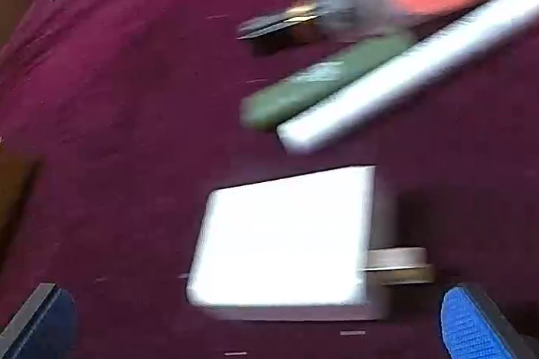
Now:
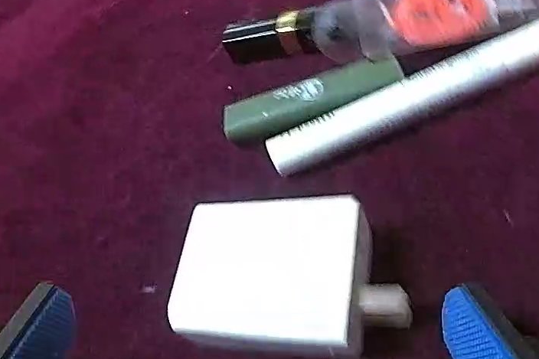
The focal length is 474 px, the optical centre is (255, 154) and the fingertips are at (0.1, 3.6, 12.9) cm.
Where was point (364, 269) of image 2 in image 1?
[382, 234]
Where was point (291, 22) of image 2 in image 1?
[303, 12]
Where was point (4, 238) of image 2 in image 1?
[59, 248]
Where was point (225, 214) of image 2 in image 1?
[242, 197]
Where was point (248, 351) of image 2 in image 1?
[276, 320]
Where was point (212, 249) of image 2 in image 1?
[232, 230]
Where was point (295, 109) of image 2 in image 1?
[310, 91]
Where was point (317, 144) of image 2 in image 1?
[331, 121]
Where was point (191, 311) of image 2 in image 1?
[213, 288]
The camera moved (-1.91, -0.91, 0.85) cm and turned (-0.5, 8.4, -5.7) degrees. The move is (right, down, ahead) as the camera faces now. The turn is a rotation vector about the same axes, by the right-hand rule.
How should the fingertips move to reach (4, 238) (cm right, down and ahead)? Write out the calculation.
In image 1: (59, 248)
Lens distortion: too large to triangulate
Depth by eye ≈ 23.8 cm
Right of the camera ≈ -14.2 cm
Down from the camera ≈ 4.7 cm
Offset = (right, down, depth) − fingertips = (-14.2, 4.7, 23.8) − (0.1, 3.6, 12.9) = (-14.3, 1.1, 10.9) cm
Would the fingertips close on that exact spot? no
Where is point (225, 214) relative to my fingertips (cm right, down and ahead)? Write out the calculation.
In image 1: (242, 197)
Lens distortion: small
Without the rotation = (242, 197) rotated by (0.5, -8.4, 5.7) degrees = (168, 188)
Parallax in x = 168 − 225 = -57 px
Pixels from centre = 168 − 255 = -87 px
Depth = (focal length × move right − pixels from centre × move ahead) ÷ parallax = (474 × (-1.91) − (-87) × 0.85) ÷ (-57) = (-905.34 − (-73.95)) ÷ (-57) = -831.39 ÷ (-57) = 14.6 cm
Right of the camera = (x − centre x) × depth ÷ focal length = (225 − 255) × 14.6 ÷ 474 = -0.9 cm
Down from the camera = (y − centre y) × depth ÷ focal length = (214 − 154) × 14.6 ÷ 474 = 1.8 cm
Offset = (right, down, depth) − fingertips = (-0.9, 1.8, 14.6) − (0.1, 3.6, 12.9) = (-1.0, -1.8, 1.7) cm
Would the fingertips close on that exact spot? no
